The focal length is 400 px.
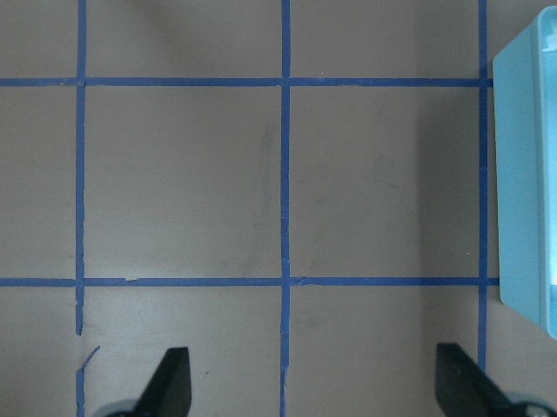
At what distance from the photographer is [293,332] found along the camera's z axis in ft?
1.60

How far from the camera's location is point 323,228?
487 millimetres

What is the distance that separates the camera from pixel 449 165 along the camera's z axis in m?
0.49

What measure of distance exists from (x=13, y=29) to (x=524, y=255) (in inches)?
25.13

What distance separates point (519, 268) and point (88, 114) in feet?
1.72

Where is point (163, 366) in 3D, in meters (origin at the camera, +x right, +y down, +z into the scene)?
(-0.038, 0.051, 0.130)

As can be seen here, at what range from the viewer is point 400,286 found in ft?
1.61

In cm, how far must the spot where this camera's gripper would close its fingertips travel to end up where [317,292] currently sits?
33.3

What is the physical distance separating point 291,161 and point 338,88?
104mm

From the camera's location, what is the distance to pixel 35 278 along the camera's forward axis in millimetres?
485

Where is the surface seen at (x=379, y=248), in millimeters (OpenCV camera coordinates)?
(120, 48, 488)

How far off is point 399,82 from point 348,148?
10.0 cm

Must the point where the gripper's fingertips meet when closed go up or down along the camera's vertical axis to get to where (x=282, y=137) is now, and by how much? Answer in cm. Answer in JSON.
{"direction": "up", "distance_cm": 14.3}

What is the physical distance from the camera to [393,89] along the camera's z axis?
48.4 cm

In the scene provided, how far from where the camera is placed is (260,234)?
486 millimetres

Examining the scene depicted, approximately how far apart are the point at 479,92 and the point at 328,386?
15.72 inches

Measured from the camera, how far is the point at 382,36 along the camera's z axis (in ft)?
1.58

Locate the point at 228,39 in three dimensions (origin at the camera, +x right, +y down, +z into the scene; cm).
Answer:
(-6.2, -20.1, 48.1)

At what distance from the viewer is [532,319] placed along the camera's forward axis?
421 millimetres

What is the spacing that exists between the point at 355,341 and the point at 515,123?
0.31m

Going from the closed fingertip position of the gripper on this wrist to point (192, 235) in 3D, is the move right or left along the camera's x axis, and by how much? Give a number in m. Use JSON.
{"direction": "left", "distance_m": 0.117}

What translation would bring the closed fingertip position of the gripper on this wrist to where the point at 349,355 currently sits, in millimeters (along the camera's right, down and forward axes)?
(72, 121, 330)
